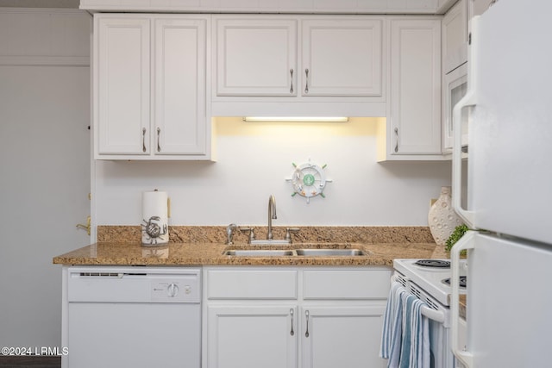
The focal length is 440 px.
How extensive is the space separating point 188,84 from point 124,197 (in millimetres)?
872

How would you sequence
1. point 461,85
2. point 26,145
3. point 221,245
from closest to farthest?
point 461,85 < point 221,245 < point 26,145

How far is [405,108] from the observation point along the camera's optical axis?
2.57m

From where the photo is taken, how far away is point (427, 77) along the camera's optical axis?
8.45ft

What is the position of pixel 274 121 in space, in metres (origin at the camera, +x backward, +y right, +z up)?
(-2.87, -0.01, 0.40)

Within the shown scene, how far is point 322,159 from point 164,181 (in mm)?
1035

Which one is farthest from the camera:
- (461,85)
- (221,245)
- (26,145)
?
(26,145)

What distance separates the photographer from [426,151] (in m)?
2.58

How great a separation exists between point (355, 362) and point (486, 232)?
4.88ft

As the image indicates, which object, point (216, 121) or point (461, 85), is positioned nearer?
point (461, 85)

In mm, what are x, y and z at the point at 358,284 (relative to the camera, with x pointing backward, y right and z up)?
(-2270, 424, -520)

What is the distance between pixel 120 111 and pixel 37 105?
1.10 metres

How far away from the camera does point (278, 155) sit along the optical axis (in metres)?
2.88

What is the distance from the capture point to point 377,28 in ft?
8.45

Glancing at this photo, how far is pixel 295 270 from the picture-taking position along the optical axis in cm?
228

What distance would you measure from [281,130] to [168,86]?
765 mm

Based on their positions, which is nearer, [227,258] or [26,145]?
[227,258]

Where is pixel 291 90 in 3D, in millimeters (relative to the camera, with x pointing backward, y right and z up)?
(-2551, 92, 544)

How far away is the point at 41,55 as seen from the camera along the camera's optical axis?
10.5 ft

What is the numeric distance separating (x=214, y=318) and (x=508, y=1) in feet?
6.21

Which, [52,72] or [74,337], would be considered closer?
[74,337]

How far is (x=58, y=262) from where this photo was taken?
2223 millimetres

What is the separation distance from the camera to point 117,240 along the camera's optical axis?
9.28 feet
